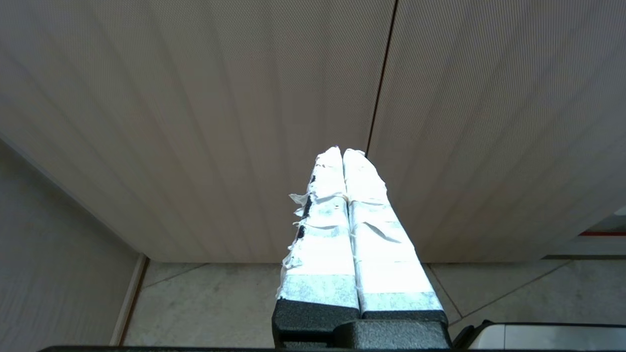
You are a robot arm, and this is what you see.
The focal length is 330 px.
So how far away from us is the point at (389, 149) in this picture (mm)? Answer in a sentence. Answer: In camera coordinates, the point at (389, 149) has a depth of 379 mm.
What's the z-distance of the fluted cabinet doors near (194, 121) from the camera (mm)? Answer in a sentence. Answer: Relative to the camera, the fluted cabinet doors near (194, 121) sits at a depth of 344 mm.
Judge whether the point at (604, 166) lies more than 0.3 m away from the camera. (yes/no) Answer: Yes.
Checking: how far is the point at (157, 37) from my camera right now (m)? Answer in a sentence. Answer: From where the picture was taken, the point at (157, 37) is about 0.266 m away.
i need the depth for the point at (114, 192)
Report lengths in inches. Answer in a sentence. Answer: The point at (114, 192) appears at a camera distance of 18.5 in.
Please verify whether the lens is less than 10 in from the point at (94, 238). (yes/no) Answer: No.
